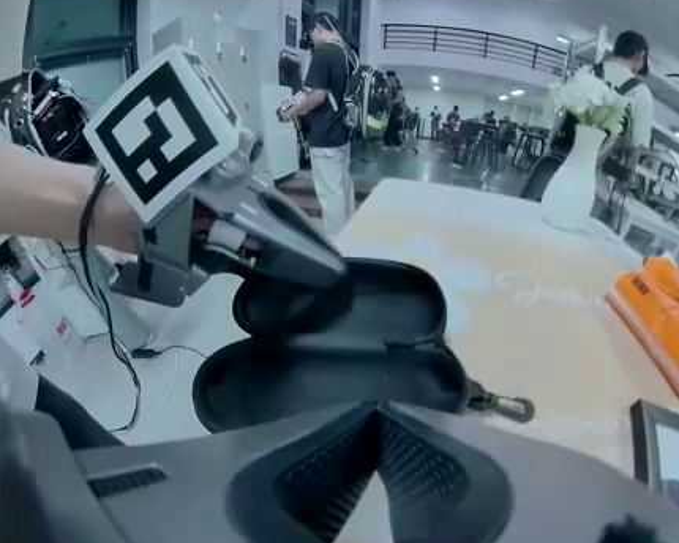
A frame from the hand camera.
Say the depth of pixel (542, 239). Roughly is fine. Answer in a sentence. Seen from the camera, pixel (542, 239) lies at a depth of 31 centimetres.
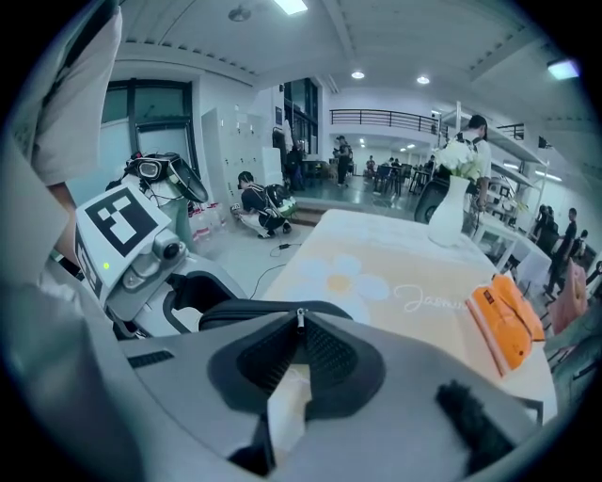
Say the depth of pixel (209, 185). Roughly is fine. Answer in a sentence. Seen from the camera, pixel (209, 185) lies at a depth of 183 centimetres.
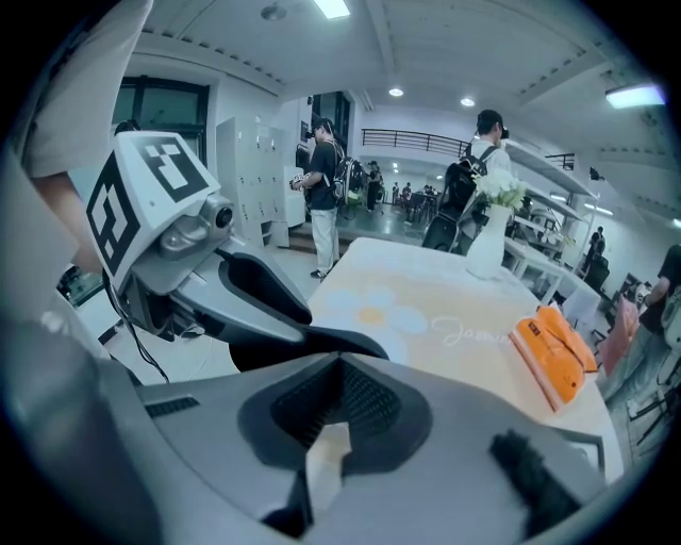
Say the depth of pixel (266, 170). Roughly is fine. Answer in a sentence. Seen from the camera, pixel (266, 170) lies at a depth of 181 centimetres.
